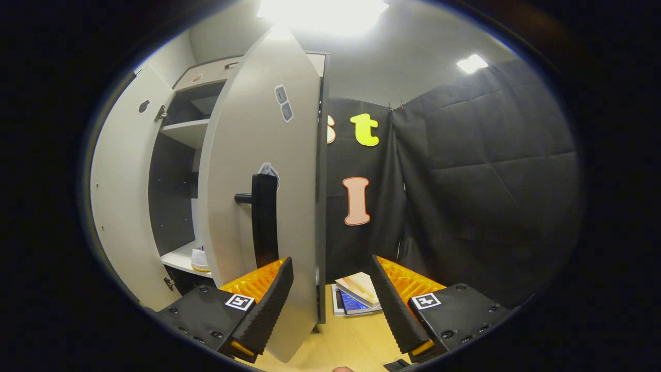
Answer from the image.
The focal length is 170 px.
The camera's distance to the point at x=202, y=112 comes out to 17.7 in.
The stacked books at x=356, y=294 are at a depth of 23.3 in.
The picture puts the point at x=321, y=100 at a depth of 13.8 in.
The estimated distance from the point at x=370, y=220 to the stacked books at x=356, y=294 is 20.1 in.
Looking through the camera, the point at x=366, y=76 is about 41.6 in away.
Of the point at x=279, y=278 and the point at x=380, y=161, nearest the camera position is the point at x=279, y=278.
The point at x=428, y=220 is at a depth of 29.9 in.
